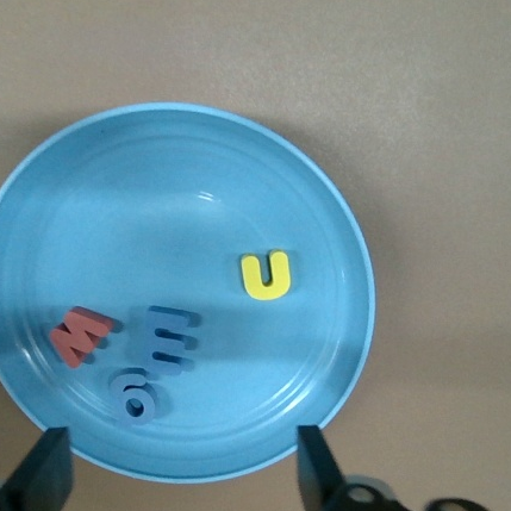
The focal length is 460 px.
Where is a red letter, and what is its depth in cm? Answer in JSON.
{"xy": [81, 335], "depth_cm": 24.8}
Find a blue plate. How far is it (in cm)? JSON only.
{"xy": [166, 198], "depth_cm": 23.2}
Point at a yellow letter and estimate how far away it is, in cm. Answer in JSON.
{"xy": [266, 291], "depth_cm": 23.4}
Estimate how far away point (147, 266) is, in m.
0.243
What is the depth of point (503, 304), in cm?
23.9
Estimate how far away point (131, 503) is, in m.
0.291
